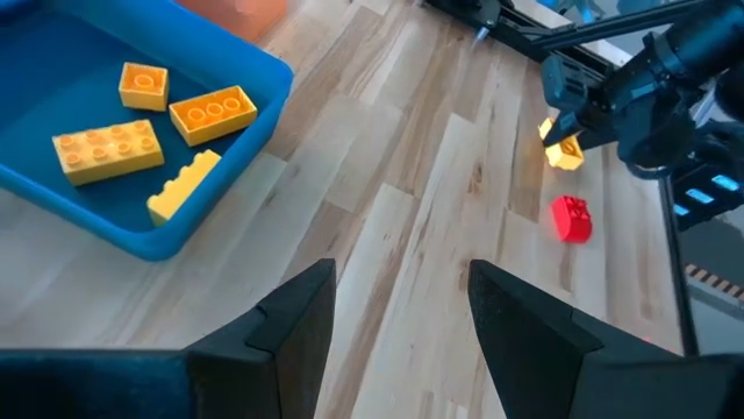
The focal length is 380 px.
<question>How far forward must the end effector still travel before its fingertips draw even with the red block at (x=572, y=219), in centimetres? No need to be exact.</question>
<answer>Approx. 28 centimetres</answer>
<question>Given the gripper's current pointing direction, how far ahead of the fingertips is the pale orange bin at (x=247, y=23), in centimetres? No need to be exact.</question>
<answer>Approx. 32 centimetres</answer>
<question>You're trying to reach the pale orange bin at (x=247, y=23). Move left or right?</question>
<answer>Left</answer>
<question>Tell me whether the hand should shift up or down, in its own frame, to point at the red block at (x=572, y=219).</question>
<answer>Down</answer>
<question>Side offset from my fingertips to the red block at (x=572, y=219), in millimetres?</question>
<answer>201 millimetres to the right</answer>
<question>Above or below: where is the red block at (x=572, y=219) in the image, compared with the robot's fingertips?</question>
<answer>Above</answer>
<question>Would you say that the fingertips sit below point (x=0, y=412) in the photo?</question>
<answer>No</answer>
